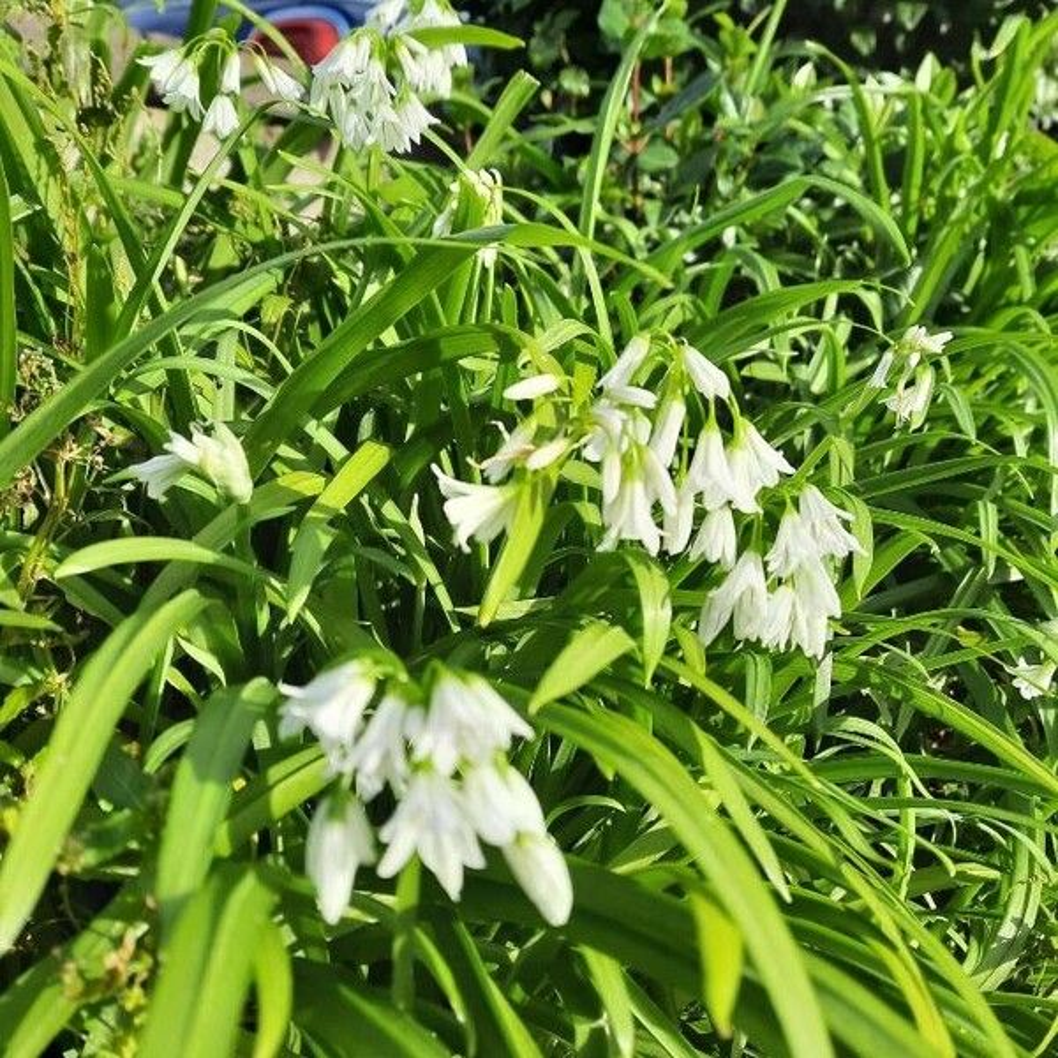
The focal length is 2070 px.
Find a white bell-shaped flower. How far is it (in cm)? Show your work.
Pixel: (337, 852)
Edges: (330, 923), (344, 792)
Span in pixels = sqrt((344 - 330)^2 + (923 - 792)^2) = 132 px
True span ≈ 1.9 cm
Depth = focal length * true span / span in pixels = 2070 * 1.9 / 132 = 29.8 cm
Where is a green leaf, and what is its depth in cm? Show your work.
Pixel: (205, 790)
Edges: (163, 924), (251, 681)
Span in pixels = sqrt((251 - 163)^2 + (924 - 681)^2) = 258 px
True span ≈ 3.8 cm
Depth = focal length * true span / span in pixels = 2070 * 3.8 / 258 = 30.5 cm
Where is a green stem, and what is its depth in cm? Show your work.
Pixel: (406, 935)
Edges: (401, 1009), (413, 857)
Span in pixels = sqrt((413 - 401)^2 + (1009 - 857)^2) = 152 px
True span ≈ 2.3 cm
Depth = focal length * true span / span in pixels = 2070 * 2.3 / 152 = 31.3 cm
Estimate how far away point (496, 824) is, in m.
0.282
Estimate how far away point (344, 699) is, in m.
0.287
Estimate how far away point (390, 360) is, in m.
0.383
